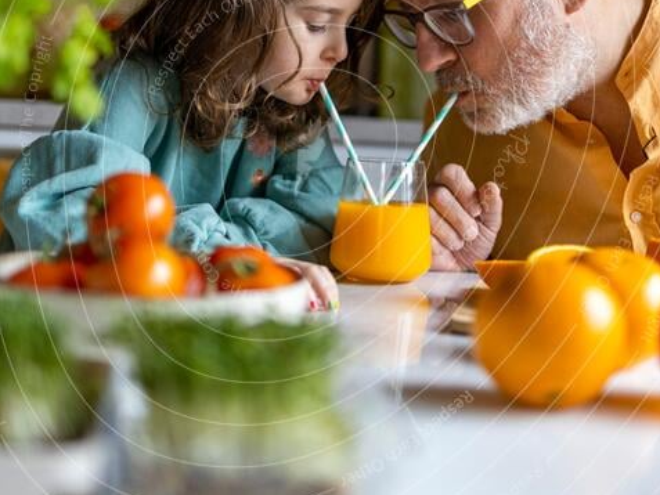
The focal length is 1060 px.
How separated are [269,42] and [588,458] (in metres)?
0.53

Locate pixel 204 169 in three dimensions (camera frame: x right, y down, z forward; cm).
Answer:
(-11, -7, 94)

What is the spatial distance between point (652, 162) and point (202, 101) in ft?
1.27

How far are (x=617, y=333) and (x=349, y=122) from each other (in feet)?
3.30

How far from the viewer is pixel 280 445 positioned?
0.28 m

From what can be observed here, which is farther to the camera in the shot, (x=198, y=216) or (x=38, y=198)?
(x=198, y=216)

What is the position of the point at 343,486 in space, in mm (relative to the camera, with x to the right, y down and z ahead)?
(4, 67, 300)

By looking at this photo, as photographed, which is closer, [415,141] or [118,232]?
[118,232]

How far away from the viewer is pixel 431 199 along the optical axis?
865 mm

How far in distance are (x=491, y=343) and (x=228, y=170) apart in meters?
0.60

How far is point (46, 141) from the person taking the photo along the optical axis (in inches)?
24.6

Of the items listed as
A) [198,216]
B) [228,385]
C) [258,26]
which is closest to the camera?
[228,385]

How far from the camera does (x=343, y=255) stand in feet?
2.26

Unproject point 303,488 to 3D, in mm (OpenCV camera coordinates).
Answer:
(-7, 67, 299)

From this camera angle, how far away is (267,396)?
27 centimetres

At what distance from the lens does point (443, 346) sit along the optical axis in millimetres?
477

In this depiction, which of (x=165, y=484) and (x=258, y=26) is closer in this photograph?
(x=165, y=484)

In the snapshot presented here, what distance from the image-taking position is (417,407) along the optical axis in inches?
15.2

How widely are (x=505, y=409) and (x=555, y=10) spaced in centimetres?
57

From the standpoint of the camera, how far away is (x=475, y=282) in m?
0.68

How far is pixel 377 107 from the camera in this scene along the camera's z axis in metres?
1.32

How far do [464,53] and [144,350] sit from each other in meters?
0.61

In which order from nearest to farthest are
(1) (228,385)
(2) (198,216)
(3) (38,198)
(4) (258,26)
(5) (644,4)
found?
(1) (228,385), (3) (38,198), (2) (198,216), (4) (258,26), (5) (644,4)
